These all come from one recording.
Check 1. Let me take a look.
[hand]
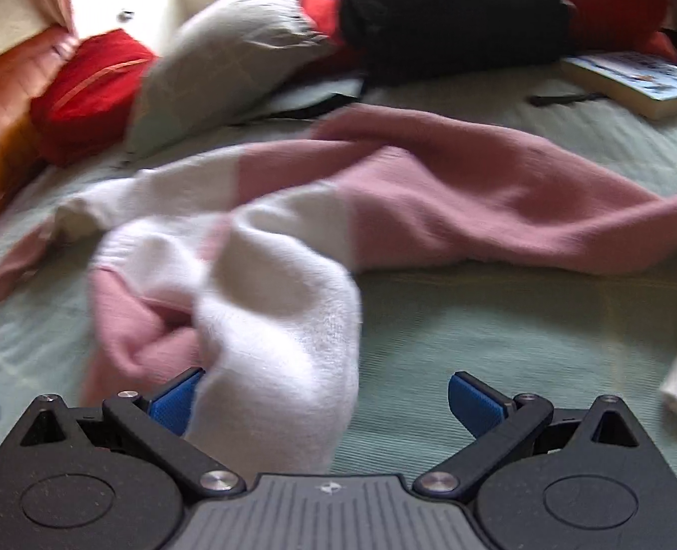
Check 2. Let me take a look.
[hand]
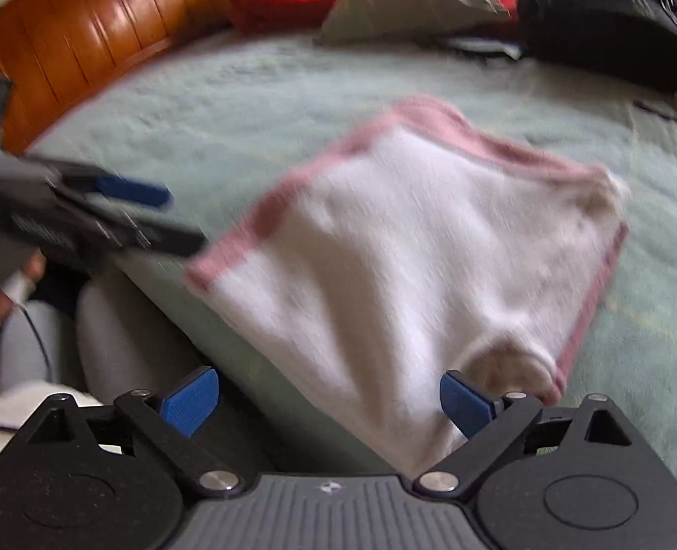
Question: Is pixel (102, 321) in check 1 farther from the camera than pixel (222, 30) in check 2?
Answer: no

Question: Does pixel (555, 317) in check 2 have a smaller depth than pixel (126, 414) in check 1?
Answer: no

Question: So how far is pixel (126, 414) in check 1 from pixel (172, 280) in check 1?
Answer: 15.9 cm

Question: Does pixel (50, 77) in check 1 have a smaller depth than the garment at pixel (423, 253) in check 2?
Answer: no

